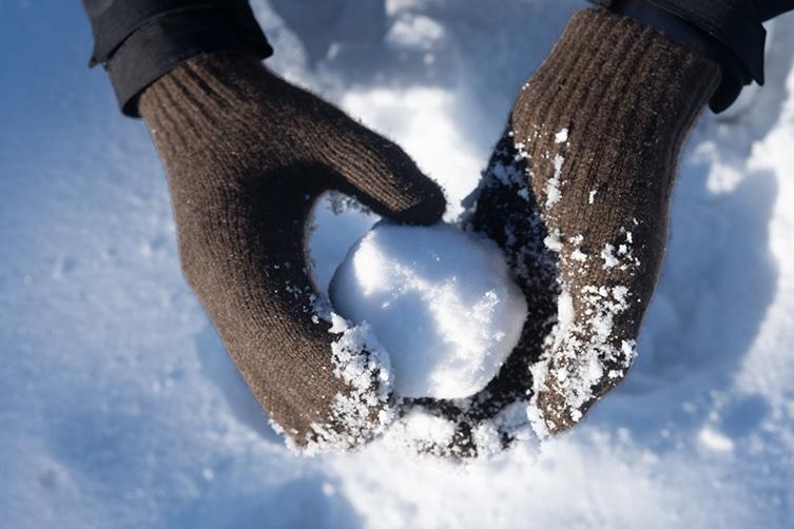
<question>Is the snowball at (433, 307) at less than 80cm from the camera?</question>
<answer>Yes.</answer>
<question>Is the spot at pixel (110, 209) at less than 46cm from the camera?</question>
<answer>No.</answer>
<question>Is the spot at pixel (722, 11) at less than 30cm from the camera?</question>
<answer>No.</answer>
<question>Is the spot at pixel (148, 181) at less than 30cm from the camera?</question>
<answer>No.</answer>
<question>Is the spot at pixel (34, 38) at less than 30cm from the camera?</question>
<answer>No.</answer>
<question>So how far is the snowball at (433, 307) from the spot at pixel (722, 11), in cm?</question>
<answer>17.7cm.</answer>
